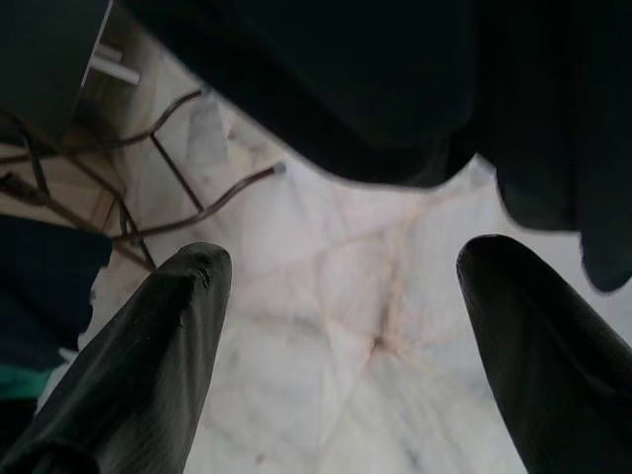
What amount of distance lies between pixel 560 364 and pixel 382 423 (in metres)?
0.782

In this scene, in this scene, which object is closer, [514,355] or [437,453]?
[514,355]

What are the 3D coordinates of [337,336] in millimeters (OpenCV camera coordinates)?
(36, 213, 837)

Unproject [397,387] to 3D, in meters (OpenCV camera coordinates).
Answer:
(0.147, 0.290, 0.751)

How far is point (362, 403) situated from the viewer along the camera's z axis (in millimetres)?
790

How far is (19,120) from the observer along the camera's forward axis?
952 mm

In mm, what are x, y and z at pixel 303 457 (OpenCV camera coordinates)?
(-36, 491, 868)

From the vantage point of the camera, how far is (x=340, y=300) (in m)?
0.840

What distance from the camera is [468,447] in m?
0.665

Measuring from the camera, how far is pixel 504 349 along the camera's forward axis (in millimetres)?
80

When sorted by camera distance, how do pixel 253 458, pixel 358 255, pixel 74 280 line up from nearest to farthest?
pixel 74 280
pixel 358 255
pixel 253 458

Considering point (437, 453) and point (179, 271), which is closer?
point (179, 271)

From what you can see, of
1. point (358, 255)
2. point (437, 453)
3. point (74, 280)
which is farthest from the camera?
point (358, 255)

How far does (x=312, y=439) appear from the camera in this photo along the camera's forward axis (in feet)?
2.810

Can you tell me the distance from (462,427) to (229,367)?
0.605 meters

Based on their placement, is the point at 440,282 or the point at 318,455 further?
the point at 318,455

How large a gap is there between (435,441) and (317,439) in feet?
0.886

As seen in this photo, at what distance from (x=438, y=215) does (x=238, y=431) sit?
73.5 centimetres

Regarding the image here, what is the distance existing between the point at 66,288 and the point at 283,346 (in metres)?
0.481

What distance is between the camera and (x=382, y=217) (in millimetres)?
795

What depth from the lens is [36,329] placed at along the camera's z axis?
590 millimetres

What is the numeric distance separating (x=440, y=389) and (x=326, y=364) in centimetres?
24.9

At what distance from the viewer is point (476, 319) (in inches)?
3.67
